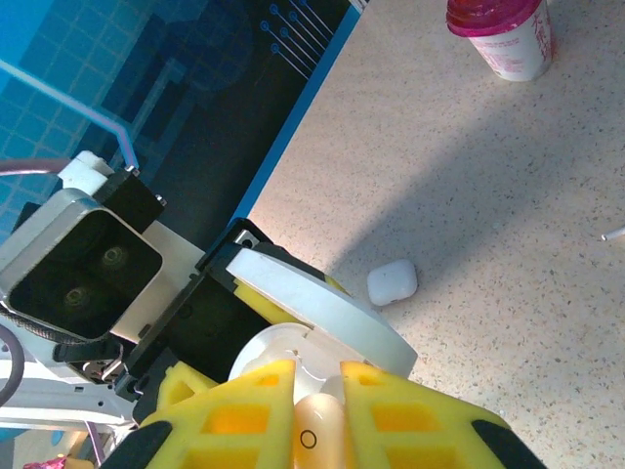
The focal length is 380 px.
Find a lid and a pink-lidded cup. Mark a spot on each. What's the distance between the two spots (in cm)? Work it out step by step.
Lid: pixel (472, 19), depth ~ 37.6 cm
Pink-lidded cup: pixel (509, 31), depth ~ 36.1 cm
Gap in the image plane ~ 3.6 cm
Depth gap = 37.6 - 36.1 = 1.5 cm
Distance = sqrt(gap in the image plane**2 + depth gap**2) = sqrt(3.6**2 + 1.5**2) = 3.9 cm
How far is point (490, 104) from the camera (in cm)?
44.8
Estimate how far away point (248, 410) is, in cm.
7.1
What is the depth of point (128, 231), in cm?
13.6
